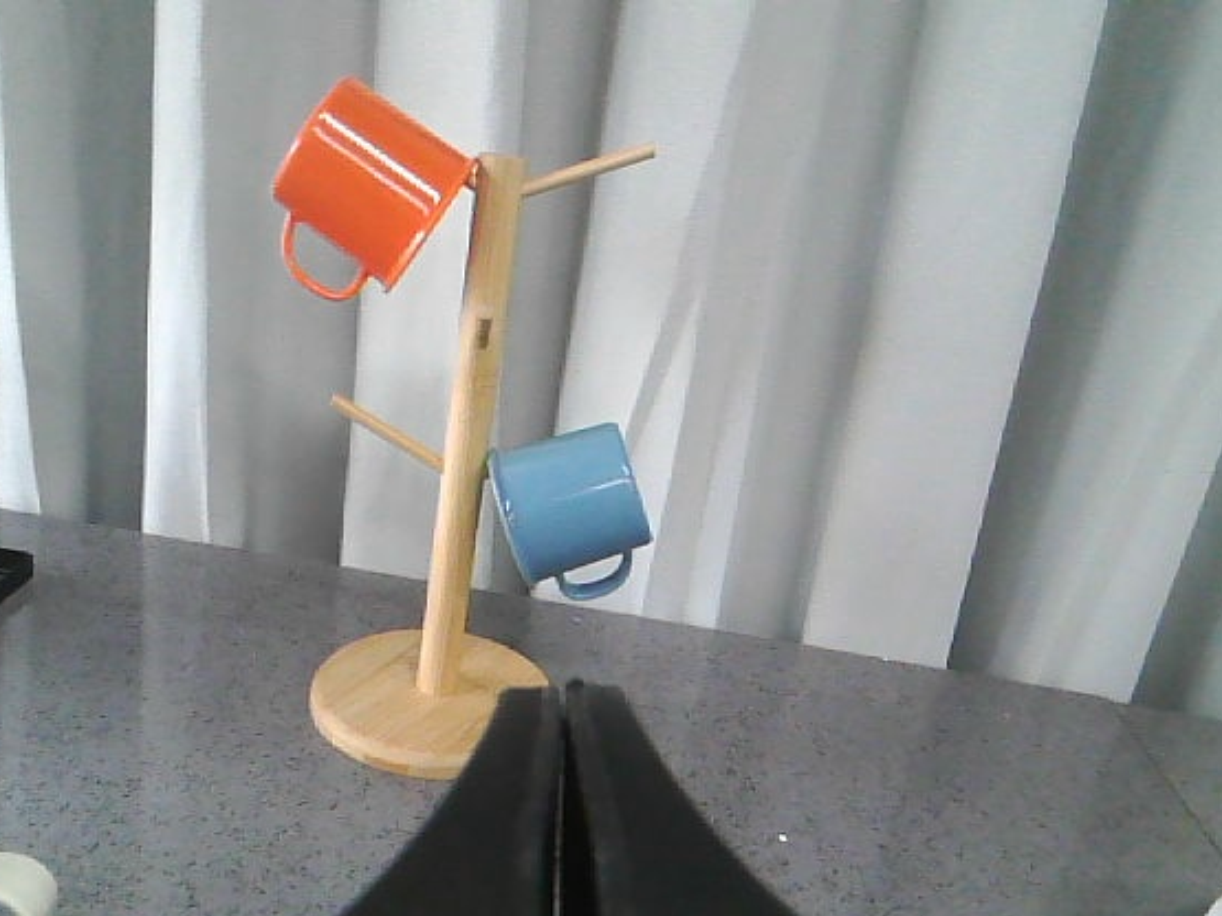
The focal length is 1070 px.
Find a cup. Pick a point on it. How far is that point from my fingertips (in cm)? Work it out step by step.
Where the fingertips would meet: pixel (580, 798), depth ≈ 11.7 cm
Cup: pixel (569, 494), depth ≈ 51.8 cm
Forward = object depth - fingertip depth = 51.8 - 11.7 = 40.1 cm
Right of the fingertips ≈ -0.3 cm
Down from the fingertips ≈ -3.7 cm
Distance = sqrt(forward^2 + right^2 + down^2) = sqrt(40.1^2 + (-0.3)^2 + (-3.7)^2) = 40.3 cm
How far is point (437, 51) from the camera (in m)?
0.605
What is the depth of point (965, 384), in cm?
64.0
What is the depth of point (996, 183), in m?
0.596
